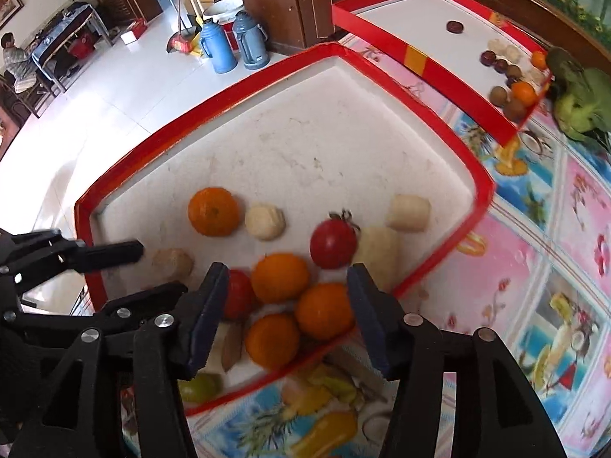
Dragging the green fruit at pixel [205, 385] to the left in the image: away from the centre or toward the centre?
Away from the centre.
Moving a pointer rightward across the image, is the green fruit at pixel [205, 385] reached after the red tomato at pixel [333, 241]?
No.
If the photo were a map with north at the top, would the green fruit at pixel [205, 385] be south of the red tomato at pixel [333, 241]?
Yes.
If you slide a card upward over the picture from the bottom, which of the green fruit at pixel [205, 385] or the red tomato at pixel [333, 241] disappears sooner?
The green fruit.
